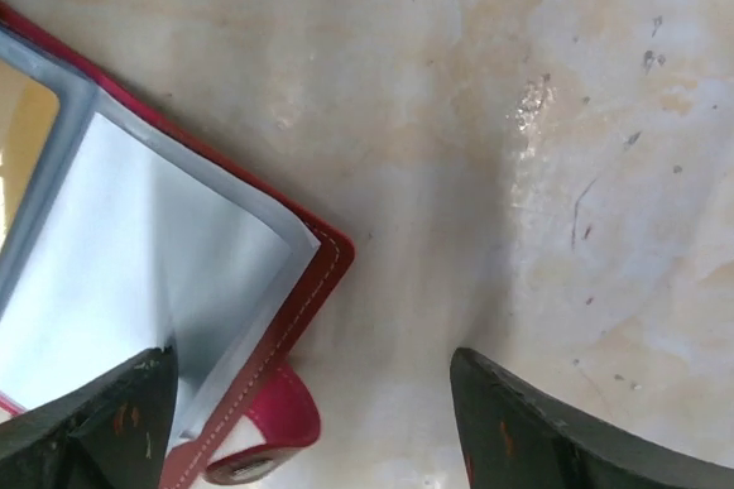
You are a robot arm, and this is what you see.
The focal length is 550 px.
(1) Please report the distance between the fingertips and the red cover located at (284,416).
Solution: 2.1cm
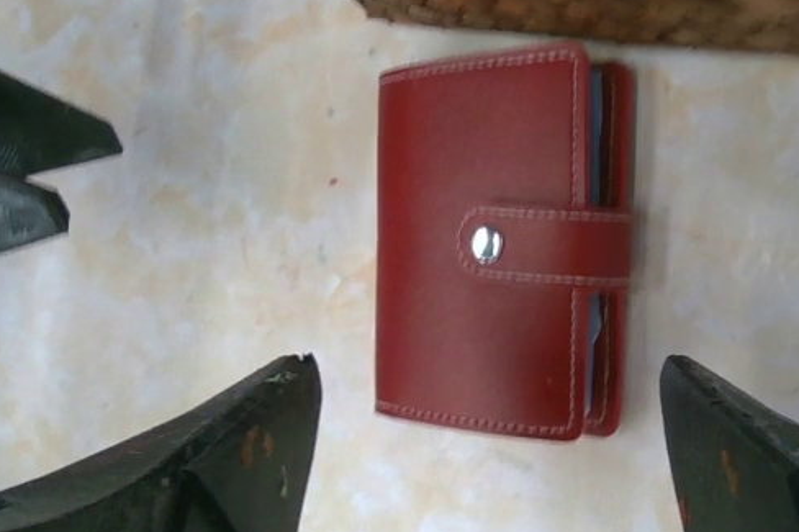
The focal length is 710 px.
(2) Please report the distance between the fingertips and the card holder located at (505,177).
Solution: 6.3cm
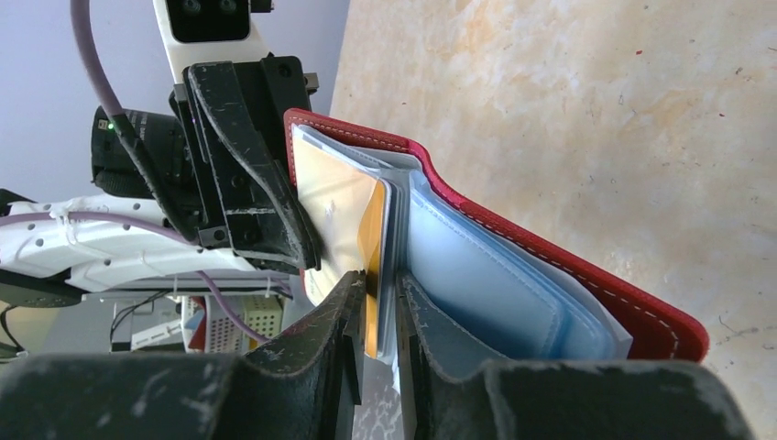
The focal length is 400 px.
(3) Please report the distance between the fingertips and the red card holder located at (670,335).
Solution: 9.1cm
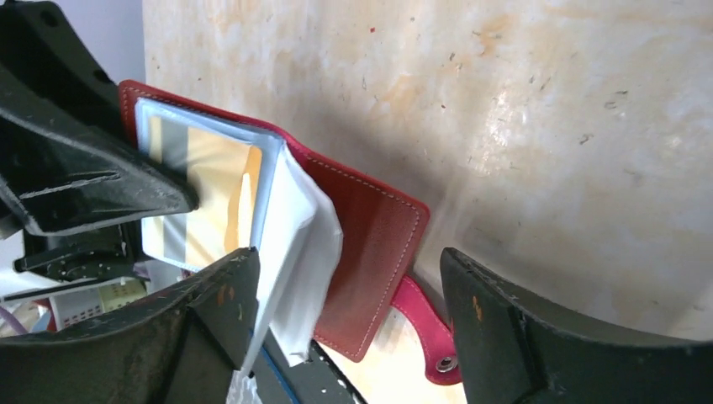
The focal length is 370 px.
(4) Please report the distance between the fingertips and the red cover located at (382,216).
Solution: 2.3cm
